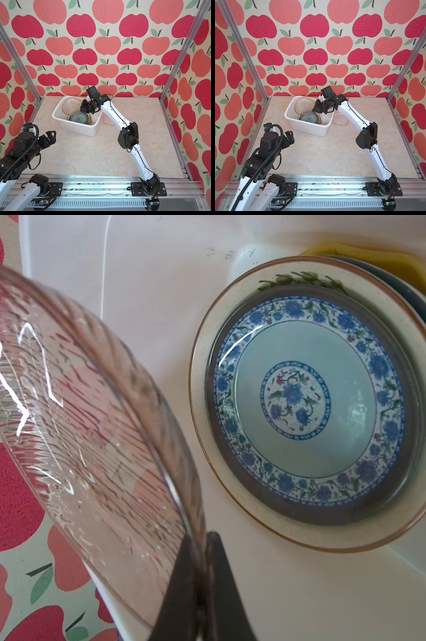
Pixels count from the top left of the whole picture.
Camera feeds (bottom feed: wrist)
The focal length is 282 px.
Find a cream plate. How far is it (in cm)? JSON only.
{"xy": [202, 417], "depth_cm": 25.2}
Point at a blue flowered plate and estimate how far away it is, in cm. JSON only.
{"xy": [294, 404], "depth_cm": 20.7}
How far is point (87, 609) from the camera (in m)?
0.647
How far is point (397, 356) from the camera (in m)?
0.145
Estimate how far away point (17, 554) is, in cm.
51.8
